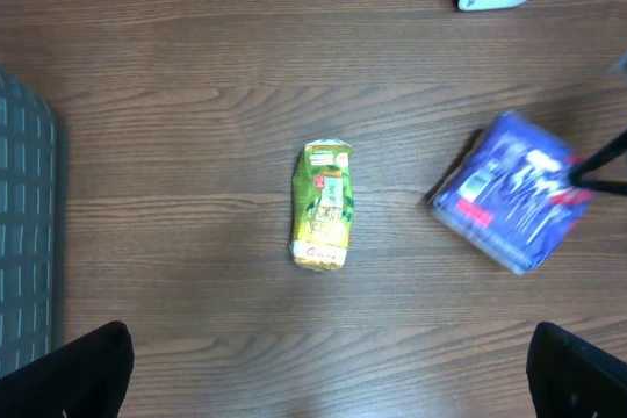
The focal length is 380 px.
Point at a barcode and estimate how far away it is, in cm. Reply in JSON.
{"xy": [473, 187], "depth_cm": 37.6}
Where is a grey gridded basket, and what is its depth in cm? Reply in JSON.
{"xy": [8, 146], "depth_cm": 32.8}
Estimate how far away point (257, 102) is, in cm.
43.8
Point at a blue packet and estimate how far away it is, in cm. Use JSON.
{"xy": [509, 202], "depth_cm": 37.2}
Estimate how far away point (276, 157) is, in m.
0.436
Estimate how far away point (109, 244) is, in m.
0.424
